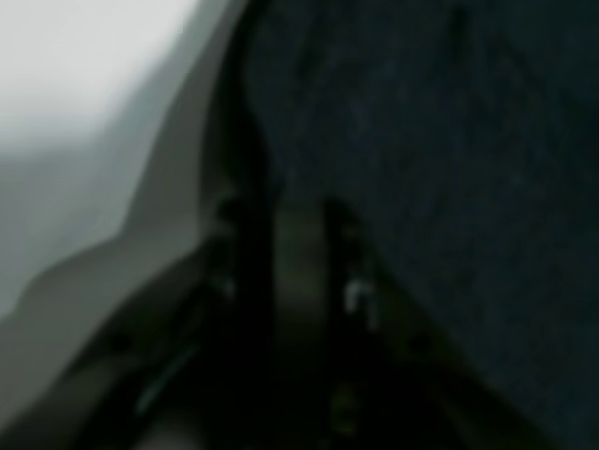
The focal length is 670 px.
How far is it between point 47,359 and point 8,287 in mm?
14

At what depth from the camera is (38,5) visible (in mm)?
121

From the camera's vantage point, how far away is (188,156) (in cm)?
12.9

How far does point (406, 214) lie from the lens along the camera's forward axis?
5.72 inches

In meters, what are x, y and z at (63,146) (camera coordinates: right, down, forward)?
(-0.043, -0.014, 0.120)

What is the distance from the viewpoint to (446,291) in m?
0.148

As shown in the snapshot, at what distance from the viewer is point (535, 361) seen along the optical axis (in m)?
0.156

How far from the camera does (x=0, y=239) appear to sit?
114 millimetres

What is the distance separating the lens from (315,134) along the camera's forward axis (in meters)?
0.136

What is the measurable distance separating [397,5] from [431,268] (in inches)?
2.26

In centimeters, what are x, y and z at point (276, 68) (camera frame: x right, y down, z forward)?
(-0.5, -3.0, 13.2)

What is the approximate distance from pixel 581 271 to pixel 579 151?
2.9 centimetres

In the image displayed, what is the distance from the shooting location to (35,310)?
0.377 feet

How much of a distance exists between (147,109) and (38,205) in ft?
0.089

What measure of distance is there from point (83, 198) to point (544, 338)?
0.107 metres

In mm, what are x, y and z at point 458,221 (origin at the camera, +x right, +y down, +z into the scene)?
(35, -1, 151)

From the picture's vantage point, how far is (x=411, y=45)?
148 millimetres
